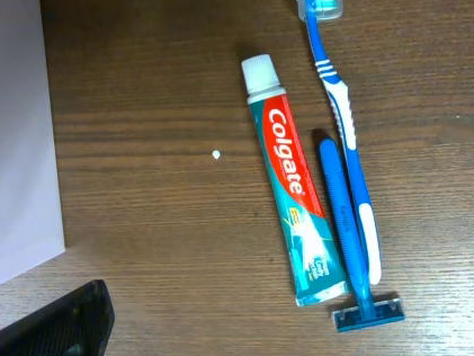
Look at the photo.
Input: Which direction, left or right, would a camera pan that heads toward the toothpaste tube?
Output: Right
Input: Pulling the toothpaste tube toward the side edge of the photo it's farthest from: right or left?
Output: Left
